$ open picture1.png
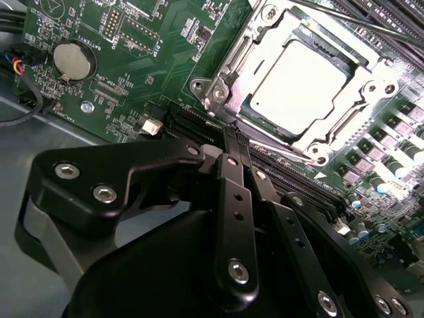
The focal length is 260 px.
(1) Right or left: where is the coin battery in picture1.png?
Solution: left
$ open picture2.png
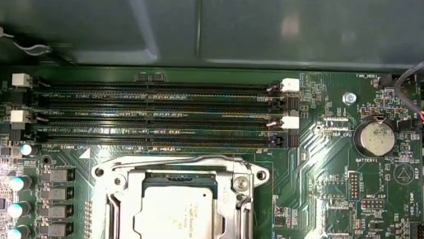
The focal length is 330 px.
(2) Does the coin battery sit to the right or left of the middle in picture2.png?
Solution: right
